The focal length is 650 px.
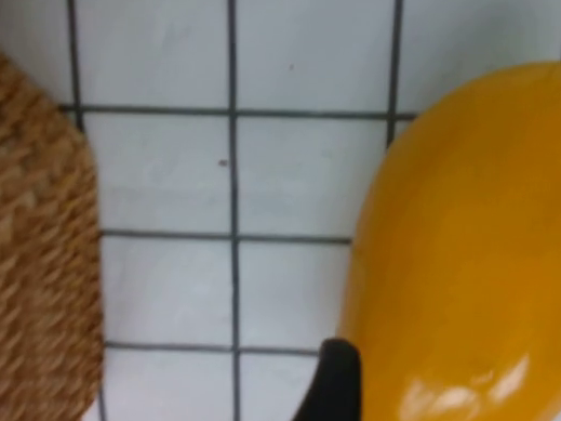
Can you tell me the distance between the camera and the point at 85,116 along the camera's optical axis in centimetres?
18.6

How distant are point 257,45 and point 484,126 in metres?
0.068

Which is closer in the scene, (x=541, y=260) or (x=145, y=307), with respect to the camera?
(x=541, y=260)

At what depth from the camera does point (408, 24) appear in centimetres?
17.6

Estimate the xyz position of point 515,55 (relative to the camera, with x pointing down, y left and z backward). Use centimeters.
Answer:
(-4.2, -6.3, -17.6)

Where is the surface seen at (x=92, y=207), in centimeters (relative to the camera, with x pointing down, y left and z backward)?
(-0.1, 5.5, -19.1)

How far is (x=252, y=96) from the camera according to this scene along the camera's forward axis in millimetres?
184

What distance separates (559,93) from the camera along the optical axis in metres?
0.146

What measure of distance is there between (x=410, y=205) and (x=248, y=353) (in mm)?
83

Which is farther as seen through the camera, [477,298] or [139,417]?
[139,417]

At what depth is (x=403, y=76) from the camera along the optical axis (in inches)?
7.06

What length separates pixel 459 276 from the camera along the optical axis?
139 millimetres

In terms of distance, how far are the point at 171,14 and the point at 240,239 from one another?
67 millimetres

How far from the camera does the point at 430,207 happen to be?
143 mm

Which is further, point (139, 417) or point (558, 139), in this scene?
point (139, 417)

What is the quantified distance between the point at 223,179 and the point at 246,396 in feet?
0.230

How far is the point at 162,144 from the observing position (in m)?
0.189

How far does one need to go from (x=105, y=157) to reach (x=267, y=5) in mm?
63

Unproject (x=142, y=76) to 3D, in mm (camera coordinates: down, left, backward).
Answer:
(-38, 39, -183)

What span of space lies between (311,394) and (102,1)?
12.8cm

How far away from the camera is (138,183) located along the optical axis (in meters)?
0.192
